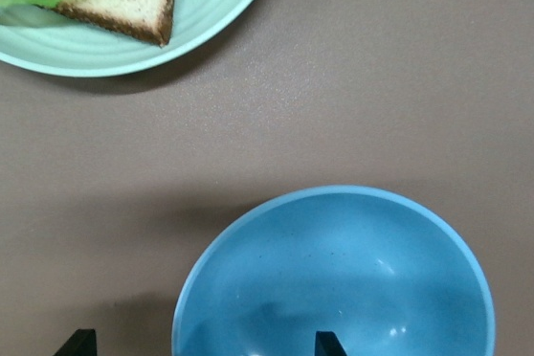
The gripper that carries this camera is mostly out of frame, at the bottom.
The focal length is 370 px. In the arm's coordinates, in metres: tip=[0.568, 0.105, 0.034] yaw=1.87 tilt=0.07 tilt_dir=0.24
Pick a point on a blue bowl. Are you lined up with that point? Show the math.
Blue bowl: pixel (358, 262)
Where the gripper would land: (208, 335)
Gap right in the image ≈ 0.075 m
Gap up in the image ≈ 0.025 m
Image right, in the arm's axes = (cos(yaw), sin(yaw)) = (cos(1.87), sin(1.87)) = (-0.295, 0.956)
Image up, in the arm's axes = (-sin(yaw), cos(yaw)) = (-0.956, -0.295)
Move = gap right · image right + gap up · image up = 0.075 · (-0.295, 0.956) + 0.025 · (-0.956, -0.295) = (-0.046, 0.064) m
Goal = tip + move = (0.568, 0.105) + (-0.046, 0.064) = (0.522, 0.169) m
Length of the move = √((-0.046)² + 0.064²) = 0.079 m
Lined up (within 0.02 m)? 0.079 ≥ 0.02, so no
